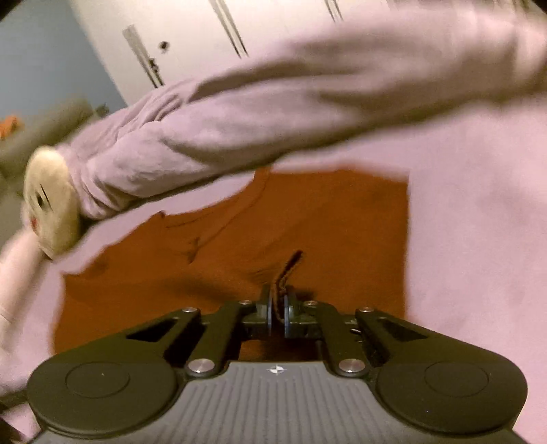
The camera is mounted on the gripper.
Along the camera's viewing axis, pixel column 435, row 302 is 0.139 m out.
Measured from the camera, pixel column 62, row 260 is 0.468 m away.
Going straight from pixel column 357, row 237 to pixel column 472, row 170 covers 0.148 m.
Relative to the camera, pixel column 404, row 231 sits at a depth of 0.182 m.
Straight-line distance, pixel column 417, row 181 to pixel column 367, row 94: 0.140 m.
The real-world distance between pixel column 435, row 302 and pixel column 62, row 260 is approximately 0.724 m.
